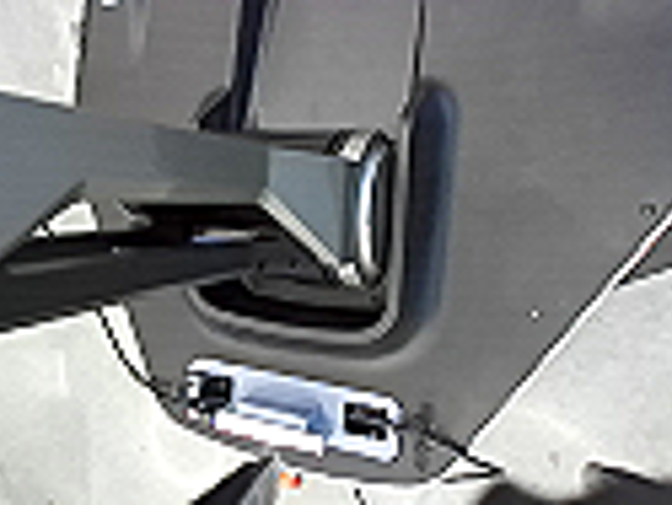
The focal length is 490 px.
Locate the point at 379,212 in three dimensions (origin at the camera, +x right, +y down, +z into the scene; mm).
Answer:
(32, -30, 357)

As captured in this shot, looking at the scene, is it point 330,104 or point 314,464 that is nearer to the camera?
point 314,464

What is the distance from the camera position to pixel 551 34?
366 mm

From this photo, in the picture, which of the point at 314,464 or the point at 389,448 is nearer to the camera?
the point at 389,448

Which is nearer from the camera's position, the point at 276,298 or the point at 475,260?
the point at 475,260

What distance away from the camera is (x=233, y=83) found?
49.4 cm

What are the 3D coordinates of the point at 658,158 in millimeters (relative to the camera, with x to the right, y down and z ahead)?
(231, -68, 335)

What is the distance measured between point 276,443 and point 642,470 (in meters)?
0.503

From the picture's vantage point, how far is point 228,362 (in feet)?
1.590

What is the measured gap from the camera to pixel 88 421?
1077 millimetres

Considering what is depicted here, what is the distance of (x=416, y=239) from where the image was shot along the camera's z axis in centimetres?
37.9

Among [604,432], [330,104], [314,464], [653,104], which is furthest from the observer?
[604,432]

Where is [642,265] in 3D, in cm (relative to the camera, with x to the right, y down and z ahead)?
(25.6, 1.1, 39.2)

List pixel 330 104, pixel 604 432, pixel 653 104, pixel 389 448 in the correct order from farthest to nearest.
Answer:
1. pixel 604 432
2. pixel 330 104
3. pixel 389 448
4. pixel 653 104

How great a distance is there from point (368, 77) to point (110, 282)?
0.336m

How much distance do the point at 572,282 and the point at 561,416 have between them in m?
0.386

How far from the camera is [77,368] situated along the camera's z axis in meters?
1.078

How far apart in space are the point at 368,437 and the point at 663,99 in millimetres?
347

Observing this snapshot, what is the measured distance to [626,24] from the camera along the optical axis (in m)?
0.346

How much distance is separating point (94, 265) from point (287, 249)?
126 millimetres

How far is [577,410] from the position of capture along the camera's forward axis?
0.641 m

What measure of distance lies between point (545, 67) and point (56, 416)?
1202 mm

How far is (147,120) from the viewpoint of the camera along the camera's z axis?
0.536 metres
